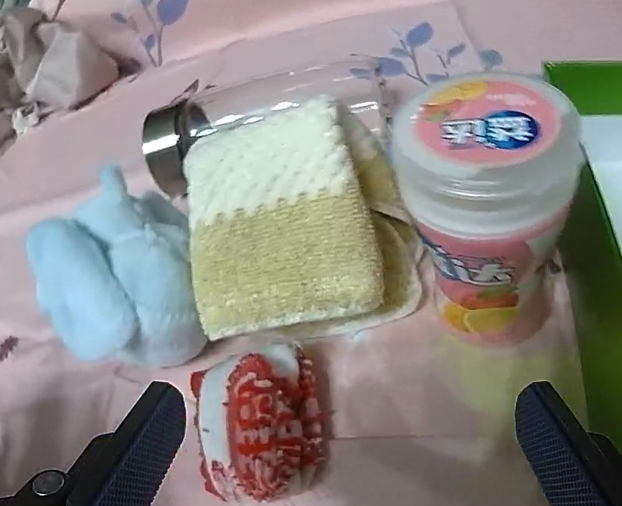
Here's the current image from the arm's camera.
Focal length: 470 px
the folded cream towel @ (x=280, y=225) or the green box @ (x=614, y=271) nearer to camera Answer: The green box
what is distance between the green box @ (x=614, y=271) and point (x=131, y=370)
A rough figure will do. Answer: Roughly 24 centimeters
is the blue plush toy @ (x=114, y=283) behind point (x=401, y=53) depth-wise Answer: No
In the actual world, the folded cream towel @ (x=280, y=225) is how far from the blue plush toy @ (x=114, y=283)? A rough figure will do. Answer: Roughly 8 centimeters
